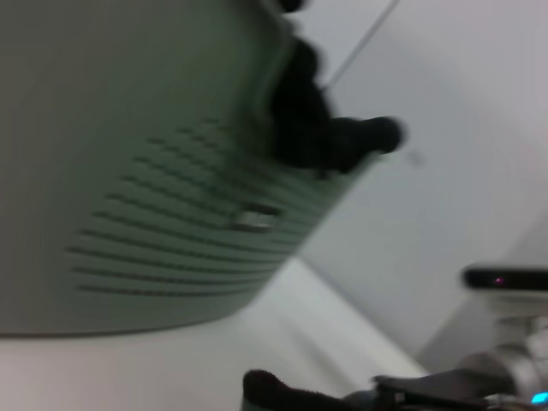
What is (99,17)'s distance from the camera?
7.53 inches

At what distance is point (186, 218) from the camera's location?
0.300m

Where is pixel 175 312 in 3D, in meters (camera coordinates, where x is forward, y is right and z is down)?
(0.365, -0.065, 0.074)

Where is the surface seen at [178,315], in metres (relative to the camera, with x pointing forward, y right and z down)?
(0.374, -0.064, 0.077)

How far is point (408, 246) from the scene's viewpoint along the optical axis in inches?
29.62

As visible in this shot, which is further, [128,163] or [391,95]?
[391,95]

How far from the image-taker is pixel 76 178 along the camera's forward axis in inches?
8.87

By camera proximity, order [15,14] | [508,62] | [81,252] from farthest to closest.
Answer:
[508,62]
[81,252]
[15,14]

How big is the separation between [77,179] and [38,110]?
0.037 meters

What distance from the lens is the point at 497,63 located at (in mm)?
722

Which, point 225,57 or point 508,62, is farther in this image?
point 508,62

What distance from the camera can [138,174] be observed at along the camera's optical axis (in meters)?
0.248

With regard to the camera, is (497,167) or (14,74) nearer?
(14,74)

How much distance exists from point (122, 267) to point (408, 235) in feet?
1.792

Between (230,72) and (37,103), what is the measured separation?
0.090m

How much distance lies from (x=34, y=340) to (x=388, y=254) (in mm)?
569

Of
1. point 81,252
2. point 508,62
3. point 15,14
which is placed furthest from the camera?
point 508,62

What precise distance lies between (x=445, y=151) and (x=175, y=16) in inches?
23.74

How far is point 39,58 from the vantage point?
18.9 centimetres

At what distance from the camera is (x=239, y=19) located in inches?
9.13

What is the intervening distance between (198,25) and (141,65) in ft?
0.096

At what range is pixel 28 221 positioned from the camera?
22.2cm

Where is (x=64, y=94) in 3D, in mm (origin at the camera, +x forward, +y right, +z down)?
(200, -77, -43)
